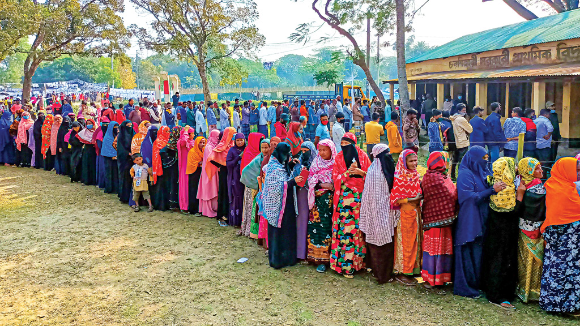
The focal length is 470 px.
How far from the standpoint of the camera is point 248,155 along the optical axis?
6074mm

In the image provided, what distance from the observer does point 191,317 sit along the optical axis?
4.07 m

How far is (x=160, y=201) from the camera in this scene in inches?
297

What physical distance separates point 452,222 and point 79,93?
49.6 meters

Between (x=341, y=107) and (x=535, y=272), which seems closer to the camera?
(x=535, y=272)

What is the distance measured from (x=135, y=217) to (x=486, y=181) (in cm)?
525

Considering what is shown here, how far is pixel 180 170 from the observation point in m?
7.25

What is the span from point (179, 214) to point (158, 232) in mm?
892

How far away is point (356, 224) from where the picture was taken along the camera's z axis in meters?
4.66

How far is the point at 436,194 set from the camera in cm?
421

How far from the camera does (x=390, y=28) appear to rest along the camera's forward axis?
1820 centimetres

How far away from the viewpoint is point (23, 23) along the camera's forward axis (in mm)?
17641

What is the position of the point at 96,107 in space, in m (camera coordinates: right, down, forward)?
(-8.33, -2.40, 20.06)

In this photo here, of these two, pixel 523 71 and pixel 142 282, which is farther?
pixel 523 71

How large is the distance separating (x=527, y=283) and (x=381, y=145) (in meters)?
1.73

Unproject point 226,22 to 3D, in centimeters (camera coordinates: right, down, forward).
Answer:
(-301, -663, 2203)

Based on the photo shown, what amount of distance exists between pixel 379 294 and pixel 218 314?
4.89ft

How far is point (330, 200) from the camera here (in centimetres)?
484

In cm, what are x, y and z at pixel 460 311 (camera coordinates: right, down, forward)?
(145, 126, 397)

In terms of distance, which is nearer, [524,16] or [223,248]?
[223,248]

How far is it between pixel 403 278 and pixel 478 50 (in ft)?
41.0

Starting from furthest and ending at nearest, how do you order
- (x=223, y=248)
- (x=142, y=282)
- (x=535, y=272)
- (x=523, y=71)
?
(x=523, y=71)
(x=223, y=248)
(x=142, y=282)
(x=535, y=272)

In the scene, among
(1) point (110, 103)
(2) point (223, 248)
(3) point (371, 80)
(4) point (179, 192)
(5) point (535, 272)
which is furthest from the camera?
(3) point (371, 80)
